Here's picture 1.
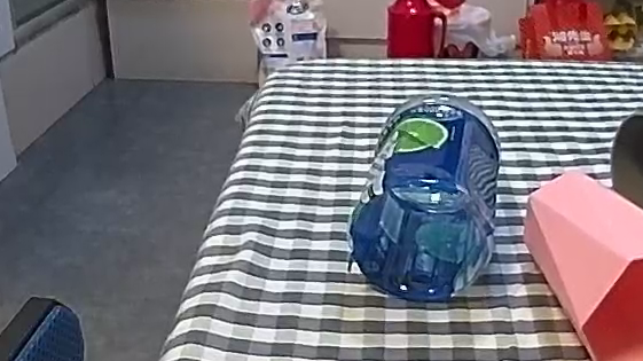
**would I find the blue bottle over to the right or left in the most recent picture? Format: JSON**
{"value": "right"}

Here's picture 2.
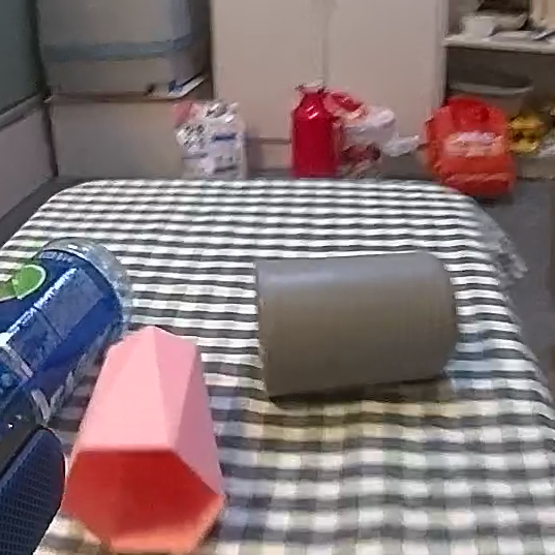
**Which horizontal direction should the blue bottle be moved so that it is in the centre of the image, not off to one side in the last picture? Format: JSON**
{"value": "right"}

